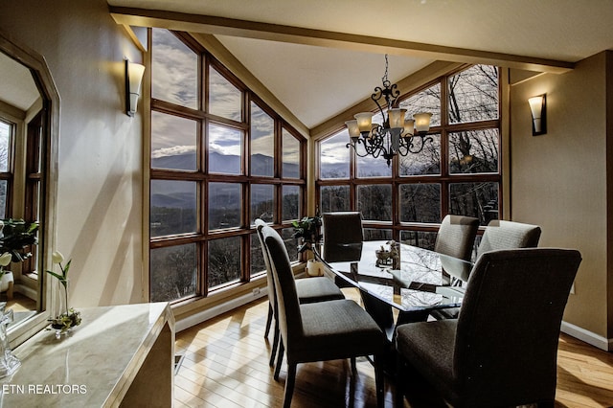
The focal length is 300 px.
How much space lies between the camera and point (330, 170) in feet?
16.7

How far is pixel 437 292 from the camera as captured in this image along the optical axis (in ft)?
6.66

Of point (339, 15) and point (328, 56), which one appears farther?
point (328, 56)

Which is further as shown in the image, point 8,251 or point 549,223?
point 549,223

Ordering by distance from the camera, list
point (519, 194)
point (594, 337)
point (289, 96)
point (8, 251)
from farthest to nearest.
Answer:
1. point (289, 96)
2. point (519, 194)
3. point (594, 337)
4. point (8, 251)

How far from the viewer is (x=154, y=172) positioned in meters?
2.78

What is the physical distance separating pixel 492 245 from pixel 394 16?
1.98 metres

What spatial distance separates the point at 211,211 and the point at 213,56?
170 centimetres

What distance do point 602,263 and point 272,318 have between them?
303 centimetres

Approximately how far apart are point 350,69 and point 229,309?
319 centimetres

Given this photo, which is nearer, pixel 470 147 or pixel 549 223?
pixel 549 223

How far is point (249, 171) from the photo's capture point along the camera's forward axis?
3.90 meters

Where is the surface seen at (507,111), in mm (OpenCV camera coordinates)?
(2318, -1068, 3504)

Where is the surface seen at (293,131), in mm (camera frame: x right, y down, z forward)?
(-210, -1172, 4918)

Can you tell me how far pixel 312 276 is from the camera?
190 inches

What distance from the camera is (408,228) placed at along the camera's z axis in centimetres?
425

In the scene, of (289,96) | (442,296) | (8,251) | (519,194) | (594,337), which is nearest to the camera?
(8,251)

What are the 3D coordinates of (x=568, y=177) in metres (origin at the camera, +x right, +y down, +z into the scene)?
(2.49, -0.25, 2.88)

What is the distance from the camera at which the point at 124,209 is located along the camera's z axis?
226 centimetres

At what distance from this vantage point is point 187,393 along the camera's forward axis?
2049mm

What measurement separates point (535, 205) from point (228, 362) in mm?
3372

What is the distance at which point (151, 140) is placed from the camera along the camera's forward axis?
2.78m

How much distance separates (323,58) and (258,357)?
3082 millimetres
